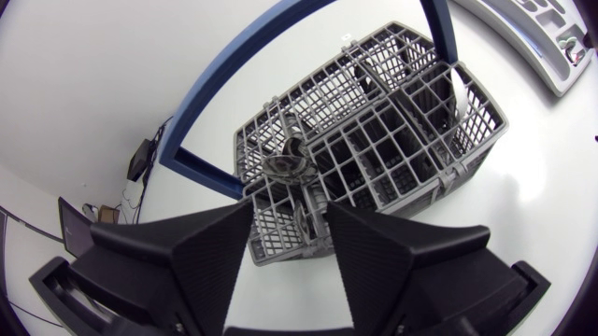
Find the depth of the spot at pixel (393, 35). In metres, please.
~0.154 metres.
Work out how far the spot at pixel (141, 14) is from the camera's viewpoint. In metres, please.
~0.418 metres.
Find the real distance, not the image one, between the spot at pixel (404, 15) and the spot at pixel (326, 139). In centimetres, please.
~35.1 centimetres.
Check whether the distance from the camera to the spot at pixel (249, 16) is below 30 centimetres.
No.
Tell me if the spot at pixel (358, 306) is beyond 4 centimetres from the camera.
Yes.
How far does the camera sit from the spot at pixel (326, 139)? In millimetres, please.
~156 millimetres.
